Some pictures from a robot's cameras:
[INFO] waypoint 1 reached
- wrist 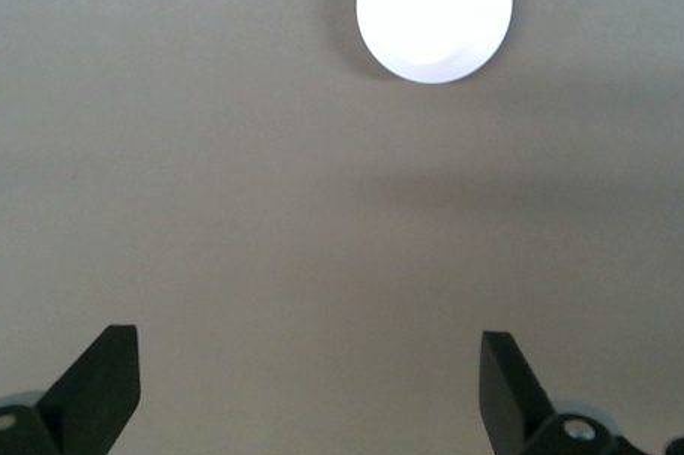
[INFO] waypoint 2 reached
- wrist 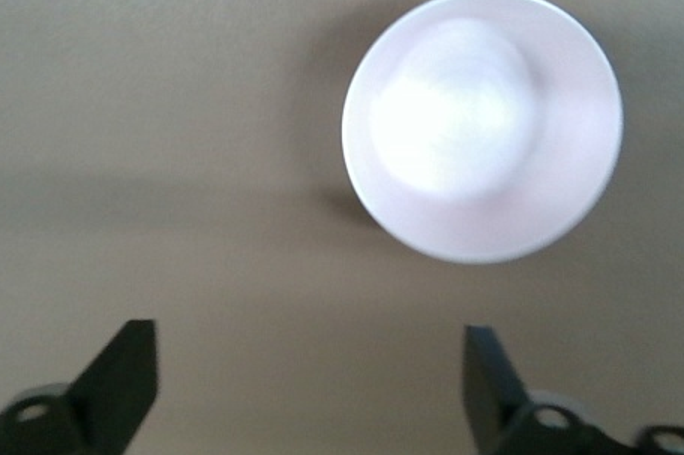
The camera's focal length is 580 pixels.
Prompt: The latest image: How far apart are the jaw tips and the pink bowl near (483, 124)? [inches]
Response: Close to 6.9 inches.

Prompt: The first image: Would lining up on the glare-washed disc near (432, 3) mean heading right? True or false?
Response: True

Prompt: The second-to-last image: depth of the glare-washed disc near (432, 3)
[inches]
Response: It's about 19.3 inches away.

